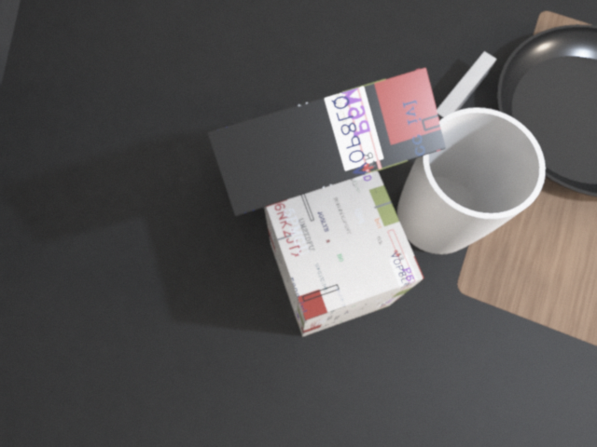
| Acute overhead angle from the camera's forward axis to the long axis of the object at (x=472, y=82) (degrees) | 38 |
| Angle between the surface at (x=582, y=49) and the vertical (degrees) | 56 |
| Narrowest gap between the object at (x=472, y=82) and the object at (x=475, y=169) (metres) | 0.039 |
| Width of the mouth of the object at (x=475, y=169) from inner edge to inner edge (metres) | 0.068 |
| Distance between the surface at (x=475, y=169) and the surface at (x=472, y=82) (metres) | 0.086 |
